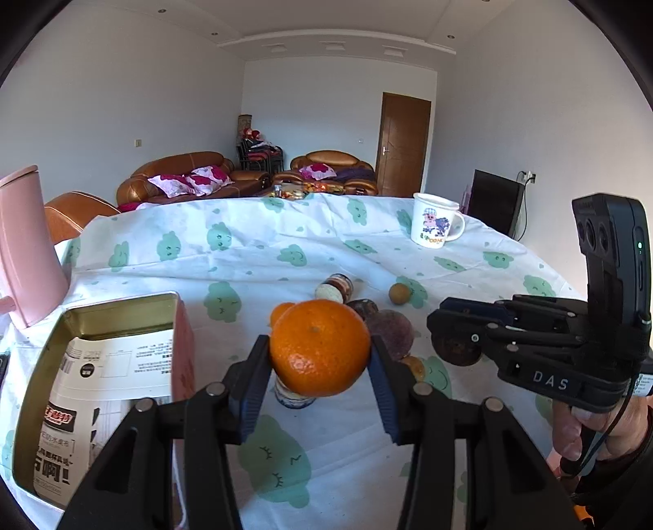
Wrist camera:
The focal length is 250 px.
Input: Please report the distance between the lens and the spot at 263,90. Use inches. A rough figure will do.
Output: 141 inches.
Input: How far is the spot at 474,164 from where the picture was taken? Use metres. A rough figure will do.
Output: 2.23 metres.
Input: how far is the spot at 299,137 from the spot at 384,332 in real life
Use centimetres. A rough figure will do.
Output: 455 centimetres.
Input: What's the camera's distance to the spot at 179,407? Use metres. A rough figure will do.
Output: 0.07 metres.
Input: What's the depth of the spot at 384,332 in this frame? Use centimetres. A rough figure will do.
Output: 19 centimetres.
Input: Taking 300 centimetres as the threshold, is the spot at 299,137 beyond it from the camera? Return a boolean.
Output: True
